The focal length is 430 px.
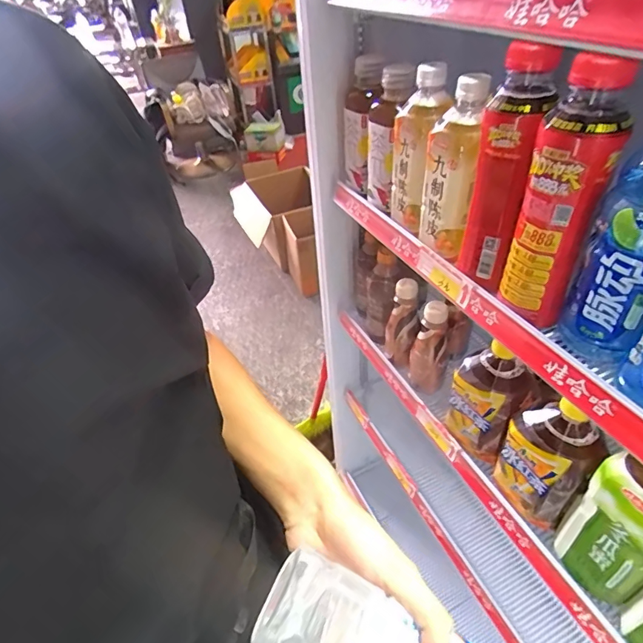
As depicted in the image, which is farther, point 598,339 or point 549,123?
point 598,339

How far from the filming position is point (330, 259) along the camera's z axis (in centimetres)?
82.7

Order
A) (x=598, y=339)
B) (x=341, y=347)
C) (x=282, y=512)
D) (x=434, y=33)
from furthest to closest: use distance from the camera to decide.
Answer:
1. (x=341, y=347)
2. (x=434, y=33)
3. (x=598, y=339)
4. (x=282, y=512)

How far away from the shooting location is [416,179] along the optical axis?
1.665ft

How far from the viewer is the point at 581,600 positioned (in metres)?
0.47

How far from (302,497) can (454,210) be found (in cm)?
33.7

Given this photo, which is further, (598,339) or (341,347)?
(341,347)

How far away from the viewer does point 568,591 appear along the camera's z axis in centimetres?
48.4

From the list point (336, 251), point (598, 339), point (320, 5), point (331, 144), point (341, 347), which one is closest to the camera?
point (598, 339)

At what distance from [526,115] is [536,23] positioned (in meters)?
0.07

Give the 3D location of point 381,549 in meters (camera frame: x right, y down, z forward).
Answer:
(0.040, 0.151, 0.288)

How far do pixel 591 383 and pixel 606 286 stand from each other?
0.08 metres

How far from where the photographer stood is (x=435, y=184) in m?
0.48

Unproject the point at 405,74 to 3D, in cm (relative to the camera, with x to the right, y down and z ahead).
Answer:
(9.9, -29.2, 51.4)

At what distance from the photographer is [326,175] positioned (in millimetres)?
701

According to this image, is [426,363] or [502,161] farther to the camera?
[426,363]

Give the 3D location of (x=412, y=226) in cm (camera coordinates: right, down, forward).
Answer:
(11.8, -12.3, 56.3)

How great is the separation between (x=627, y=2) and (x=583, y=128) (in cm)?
7.7

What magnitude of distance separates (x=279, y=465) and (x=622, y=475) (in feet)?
1.00

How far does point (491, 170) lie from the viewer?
1.346 ft

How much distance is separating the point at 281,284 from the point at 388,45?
2095 millimetres

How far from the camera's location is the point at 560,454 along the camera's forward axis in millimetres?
453

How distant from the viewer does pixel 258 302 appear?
2.54 m
